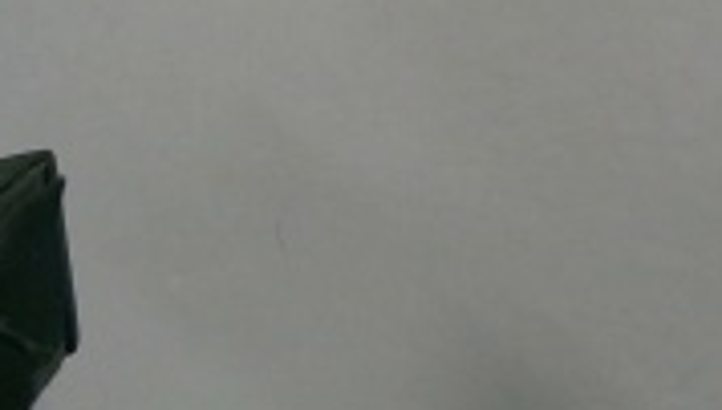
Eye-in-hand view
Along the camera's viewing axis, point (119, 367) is 16.8cm out.
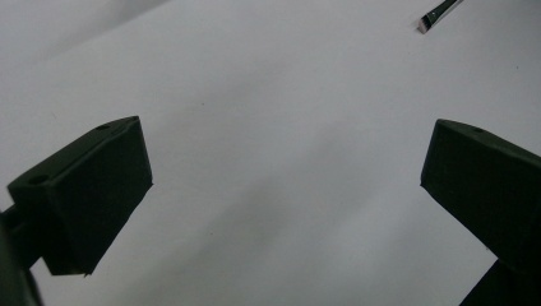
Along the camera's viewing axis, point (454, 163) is 7.5cm out.
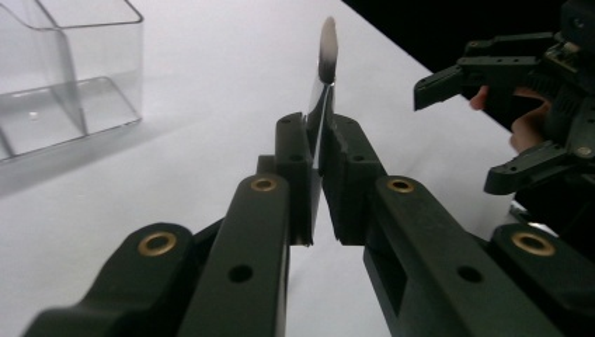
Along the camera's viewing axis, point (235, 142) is 26.7cm out.
